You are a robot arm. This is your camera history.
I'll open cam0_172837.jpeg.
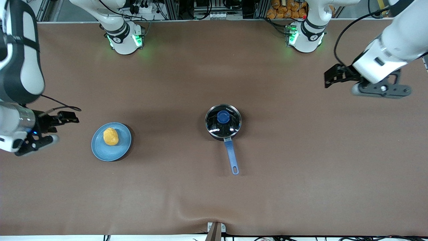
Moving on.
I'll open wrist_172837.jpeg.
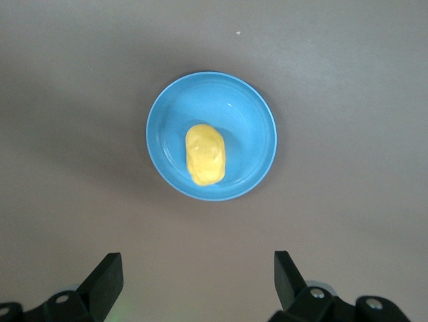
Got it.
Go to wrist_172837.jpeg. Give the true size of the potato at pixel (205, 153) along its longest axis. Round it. roughly 4 inches
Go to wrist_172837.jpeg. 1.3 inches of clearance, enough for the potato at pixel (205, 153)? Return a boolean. false
